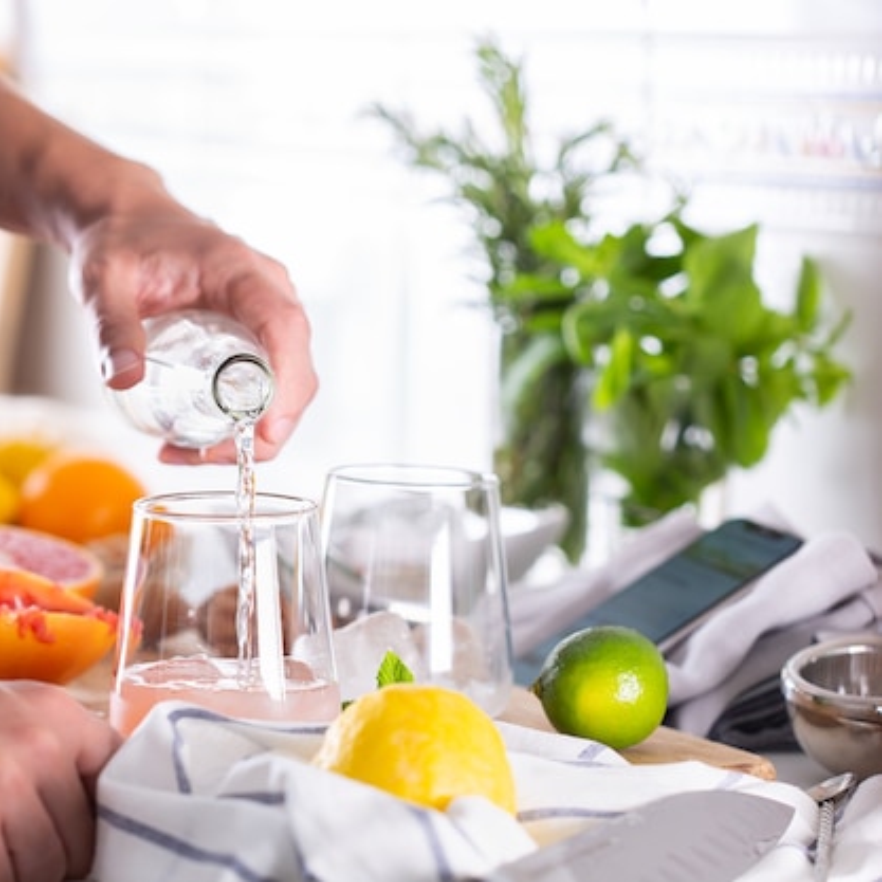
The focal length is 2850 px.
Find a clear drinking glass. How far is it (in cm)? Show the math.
Pixel: (424, 570)
Edge pixels: (362, 466), (504, 707)
Apparent size = sqrt((504 - 362)^2 + (707 - 466)^2) = 280 px
Physical size ≈ 12.2 cm
Distance = focal length * physical size / apparent size = 2850 * 12.2 / 280 = 124.2 cm
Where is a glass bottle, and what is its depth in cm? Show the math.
Pixel: (197, 379)
Edge pixels: (123, 413), (263, 350)
Apparent size = sqrt((263 - 123)^2 + (413 - 350)^2) = 154 px
Physical size ≈ 7.0 cm
Distance = focal length * physical size / apparent size = 2850 * 7.0 / 154 = 129.5 cm
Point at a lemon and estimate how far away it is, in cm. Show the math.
Pixel: (419, 745)
Edge pixels: (328, 728), (508, 764)
Apparent size = sqrt((508 - 328)^2 + (764 - 728)^2) = 184 px
Physical size ≈ 6.4 cm
Distance = focal length * physical size / apparent size = 2850 * 6.4 / 184 = 99.1 cm
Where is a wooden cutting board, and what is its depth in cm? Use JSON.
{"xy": [519, 713], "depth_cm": 126.8}
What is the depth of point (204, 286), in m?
1.327
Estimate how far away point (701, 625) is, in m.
1.354
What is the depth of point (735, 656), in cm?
131.6
